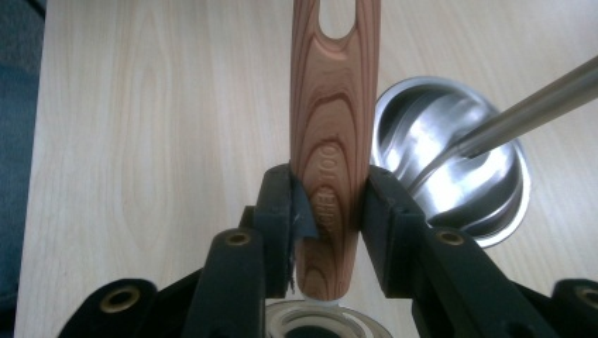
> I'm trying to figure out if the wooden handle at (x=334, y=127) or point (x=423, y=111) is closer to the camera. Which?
The wooden handle at (x=334, y=127)
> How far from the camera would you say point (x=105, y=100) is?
About 20.1 cm
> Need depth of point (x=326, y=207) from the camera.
About 8.8 cm
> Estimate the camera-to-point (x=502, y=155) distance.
About 24.9 cm
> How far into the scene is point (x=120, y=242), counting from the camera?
About 18.2 cm
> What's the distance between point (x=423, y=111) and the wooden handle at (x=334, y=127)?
About 19.7 cm
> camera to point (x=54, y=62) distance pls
About 19.9 cm
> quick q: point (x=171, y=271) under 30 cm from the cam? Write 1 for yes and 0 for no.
1
